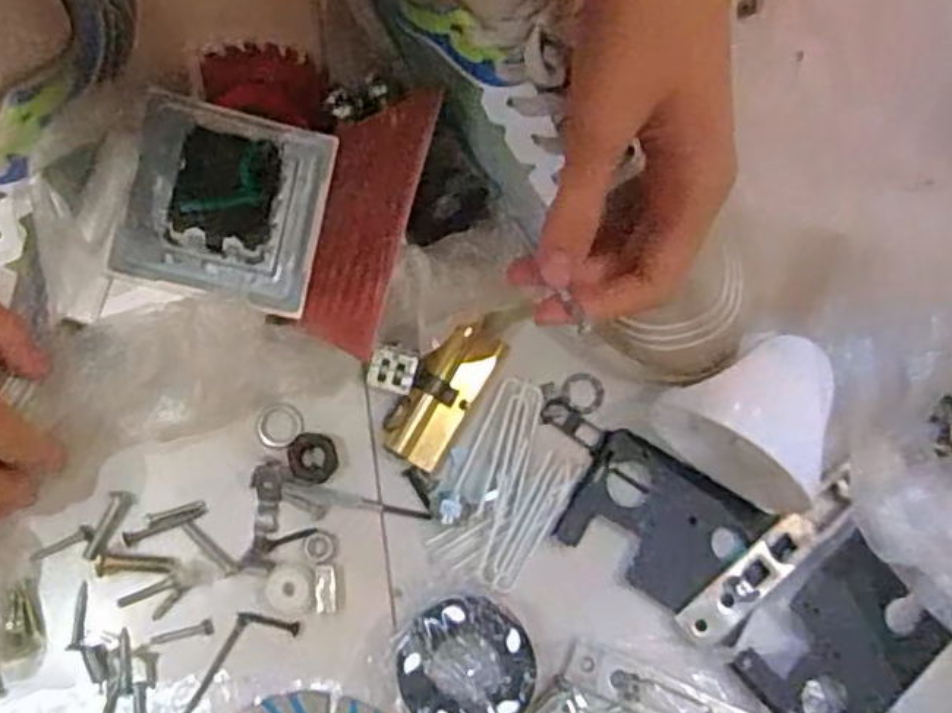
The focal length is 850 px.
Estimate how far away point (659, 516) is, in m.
0.376
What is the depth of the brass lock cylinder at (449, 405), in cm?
38.9
